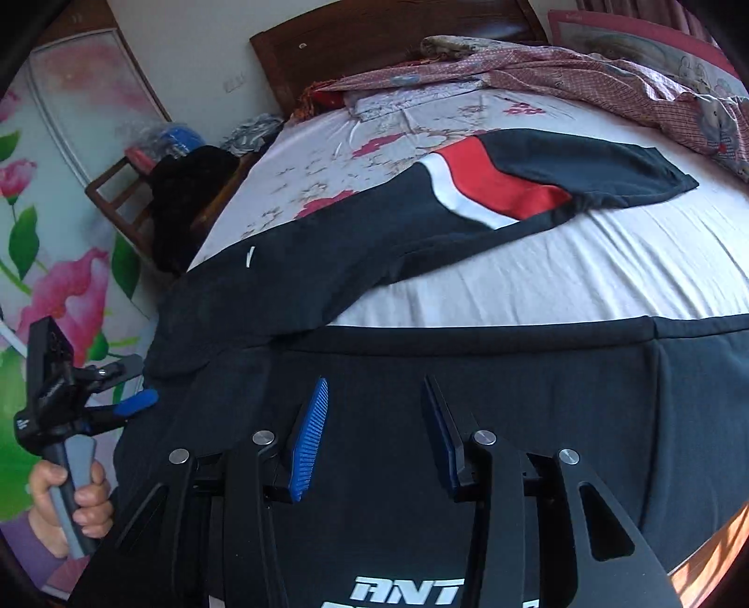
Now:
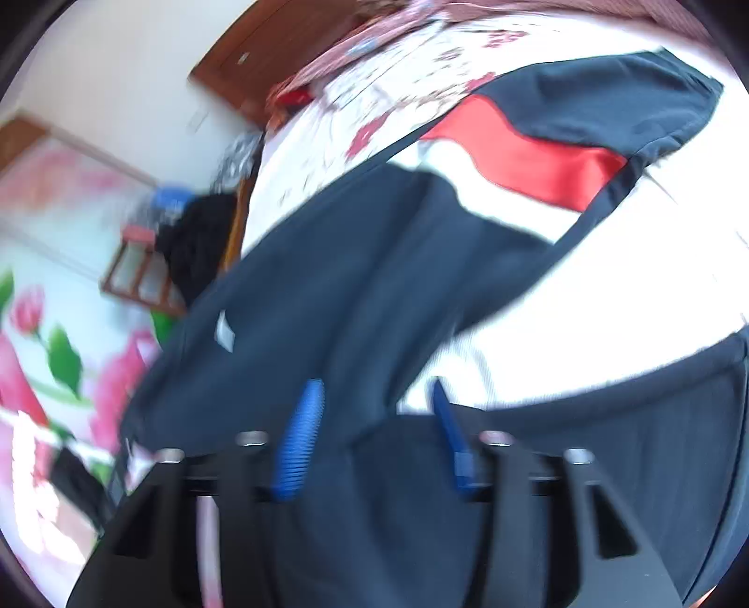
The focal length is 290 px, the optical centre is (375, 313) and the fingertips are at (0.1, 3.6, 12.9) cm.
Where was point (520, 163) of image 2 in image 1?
[487, 185]
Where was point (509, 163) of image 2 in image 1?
[478, 183]
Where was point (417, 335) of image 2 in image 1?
[362, 270]
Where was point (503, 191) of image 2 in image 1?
[466, 198]
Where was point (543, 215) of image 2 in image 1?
[492, 217]
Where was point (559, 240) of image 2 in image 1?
[498, 229]
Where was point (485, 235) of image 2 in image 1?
[444, 218]
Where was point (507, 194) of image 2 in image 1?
[468, 200]
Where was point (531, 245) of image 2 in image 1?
[475, 231]
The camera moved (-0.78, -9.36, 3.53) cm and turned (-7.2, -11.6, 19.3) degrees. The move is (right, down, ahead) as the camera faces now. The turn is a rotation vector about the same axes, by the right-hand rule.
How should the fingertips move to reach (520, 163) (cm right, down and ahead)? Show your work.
Same point in image 1: (487, 185)
Lens distortion: large, but it has little effect on this depth
Without the rotation = (487, 185) rotated by (7.2, 11.6, -19.3) degrees = (506, 77)
Disparity in y = 77 - 163 = -86 px
Pixels from centre = 77 - 313 = -236 px
Depth = (focal length * move down - pixels from centre * move ahead) / disparity = (290 * (-9.36) - (-236) * 3.53) / (-86) = (-2714.4 - (-833.08)) / (-86) = -1881.32 / (-86) = 21.9 cm
Right of the camera ≈ 13.5 cm
Down from the camera ≈ -14.0 cm
Offset = (right, down, depth) - fingertips = (13.5, -14.0, 21.9) - (0.1, 3.6, 12.9) = (13.4, -17.6, 9.0) cm
Between the fingers? no
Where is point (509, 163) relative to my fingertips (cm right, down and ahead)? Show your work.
Same point in image 1: (478, 183)
Lens distortion: large, but it has little effect on this depth
Without the rotation = (478, 183) rotated by (7.2, 11.6, -19.3) degrees = (494, 80)
Disparity in y = 80 - 163 = -83 px
Pixels from centre = 80 - 313 = -233 px
Depth = (focal length * move down - pixels from centre * move ahead) / disparity = (290 * (-9.36) - (-233) * 3.53) / (-83) = (-2714.4 - (-822.49)) / (-83) = -1891.91 / (-83) = 22.8 cm
Right of the camera ≈ 12.8 cm
Down from the camera ≈ -14.4 cm
Offset = (right, down, depth) - fingertips = (12.8, -14.4, 22.8) - (0.1, 3.6, 12.9) = (12.7, -18.0, 9.9) cm
Between the fingers? no
